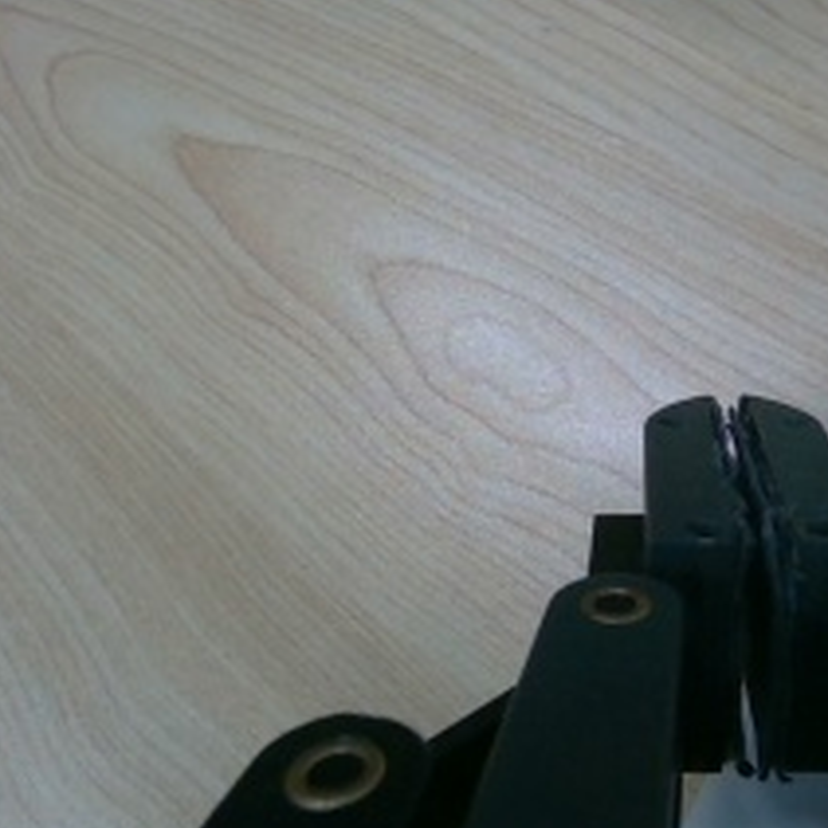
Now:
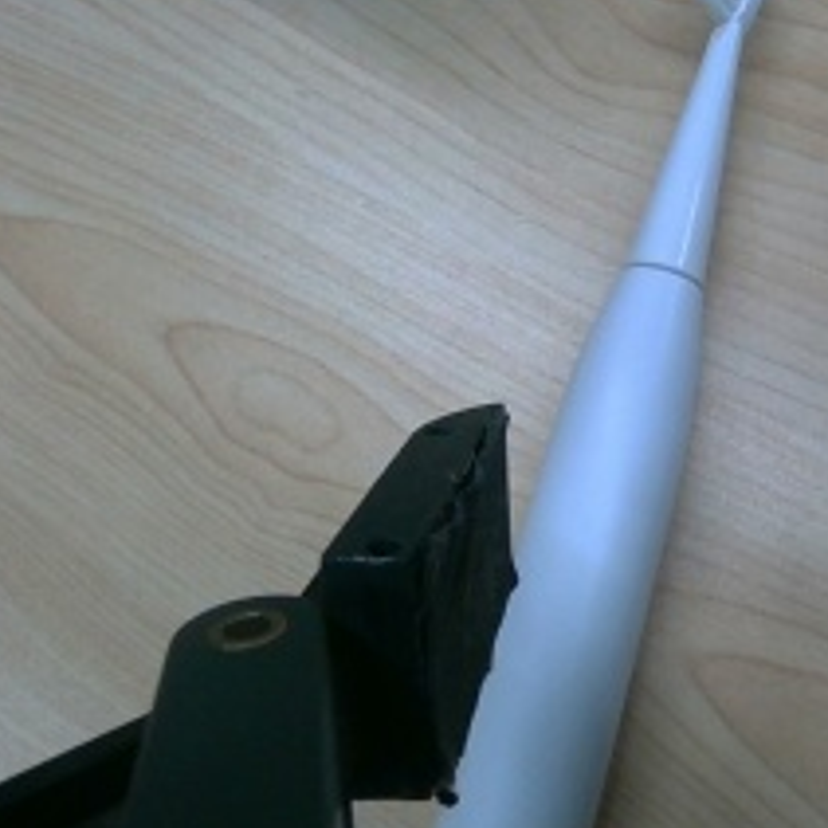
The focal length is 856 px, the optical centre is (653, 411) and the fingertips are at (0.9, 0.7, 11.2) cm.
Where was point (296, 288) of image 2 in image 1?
[526, 229]
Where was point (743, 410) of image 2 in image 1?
out of view
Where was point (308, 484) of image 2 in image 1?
[521, 448]
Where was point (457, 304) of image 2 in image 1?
[718, 253]
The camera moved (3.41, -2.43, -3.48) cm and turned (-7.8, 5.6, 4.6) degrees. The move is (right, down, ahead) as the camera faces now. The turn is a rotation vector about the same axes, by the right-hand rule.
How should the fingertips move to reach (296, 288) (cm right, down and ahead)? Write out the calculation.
Match in image 1: (526, 229)
Lens distortion: small
With the camera's turn undone = (526, 229) rotated by (7.8, -5.6, -4.6) degrees = (412, 113)
Shift in y = 113 − 288 = -175 px
Pixels from centre = 113 − 411 = -298 px
Depth = (focal length × move down − pixels from centre × move ahead) / shift = (856 × (-2.43) − (-298) × (-3.48)) / (-175) = (-2080.08 − 1037.04) / (-175) = -3117.12 / (-175) = 17.8 cm
Right of the camera = (x − centre x) × depth / focal length = (296 − 653) × 17.8 / 856 = -7.4 cm
Down from the camera = (y − centre y) × depth / focal length = (288 − 411) × 17.8 / 856 = -2.6 cm
Offset = (right, down, depth) − fingertips = (-7.4, -2.6, 17.8) − (0.9, 0.7, 11.2) = (-8.3, -3.3, 6.6) cm
Between the fingers? no
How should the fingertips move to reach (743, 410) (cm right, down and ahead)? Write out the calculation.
Match in image 1: out of view, so can't triangulate
Depth ≈ 16.6 cm
Right of the camera = (x − centre x) × depth / focal length = (743 − 653) × 16.6 / 856 = 1.7 cm
Down from the camera = (y − centre y) × depth / focal length = (410 − 411) × 16.6 / 856 = 0.0 cm
Offset = (right, down, depth) − fingertips = (1.7, 0.0, 16.6) − (0.9, 0.7, 11.2) = (0.8, -0.7, 5.4) cm
Between the fingers? no
